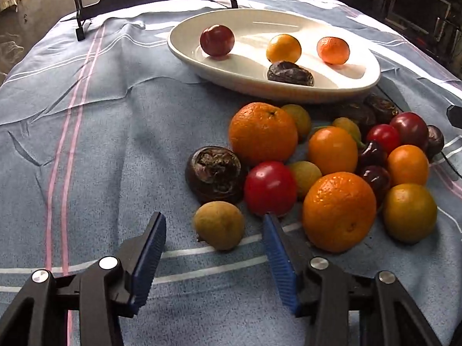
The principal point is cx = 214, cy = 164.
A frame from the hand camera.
In the camera's frame, with x forward, y left, z up, what is the (x, y, z) position of the mandarin in cm?
(23.5, -14.2, 12.9)
in camera coordinates (x forward, y left, z up), what is the position of the red plum? use cm.
(23.7, -0.3, 13.0)
